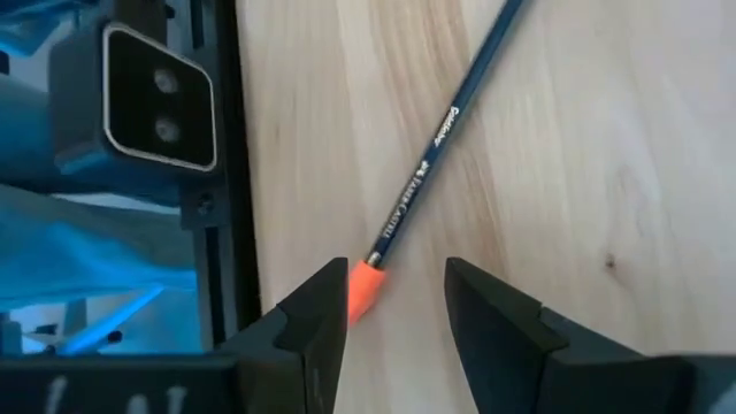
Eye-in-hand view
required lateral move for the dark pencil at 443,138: right
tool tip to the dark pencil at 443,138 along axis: 3.3 centimeters
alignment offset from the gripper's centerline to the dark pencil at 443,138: 1.7 centimeters right / 3.3 centimeters up
